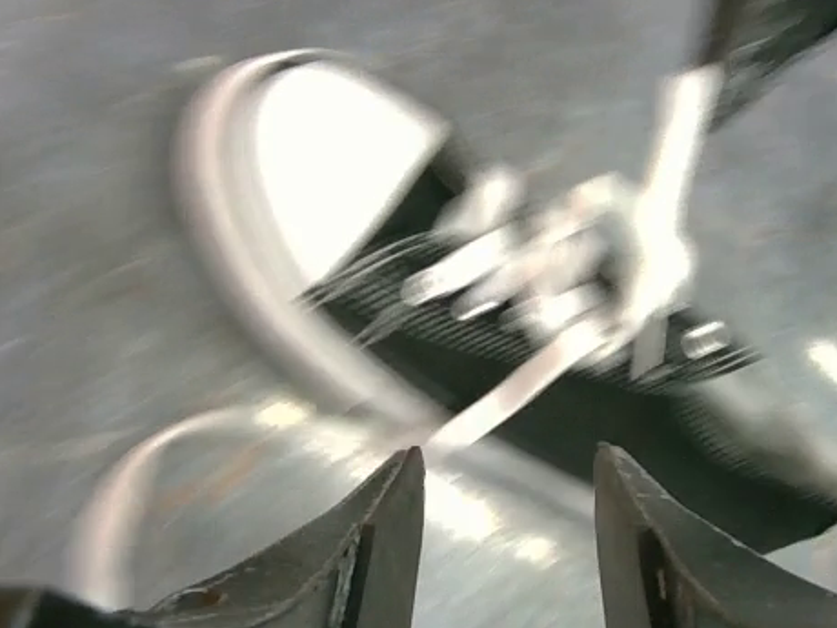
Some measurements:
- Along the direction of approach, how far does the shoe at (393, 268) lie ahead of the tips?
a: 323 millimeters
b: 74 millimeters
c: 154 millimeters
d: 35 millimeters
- b
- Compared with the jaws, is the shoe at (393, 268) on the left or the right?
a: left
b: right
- a
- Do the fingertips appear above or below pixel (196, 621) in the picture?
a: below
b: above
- b
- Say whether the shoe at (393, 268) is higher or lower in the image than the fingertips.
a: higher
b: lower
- a
